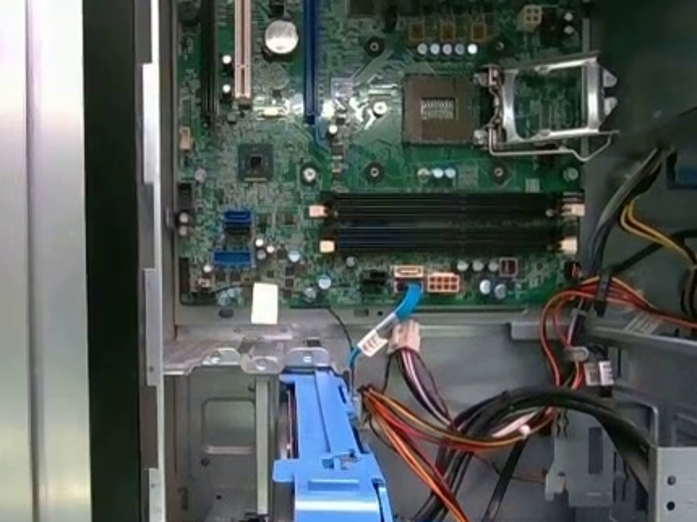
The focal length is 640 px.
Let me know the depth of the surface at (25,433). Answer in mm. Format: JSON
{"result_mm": 396}
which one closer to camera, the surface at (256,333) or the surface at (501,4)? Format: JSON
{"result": "surface at (256,333)"}
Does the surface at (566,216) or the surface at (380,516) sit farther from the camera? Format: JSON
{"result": "surface at (566,216)"}
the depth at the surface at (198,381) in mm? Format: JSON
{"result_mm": 404}
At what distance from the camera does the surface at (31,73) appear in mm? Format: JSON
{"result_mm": 403}
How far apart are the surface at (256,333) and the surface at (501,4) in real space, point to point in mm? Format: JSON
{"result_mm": 249}
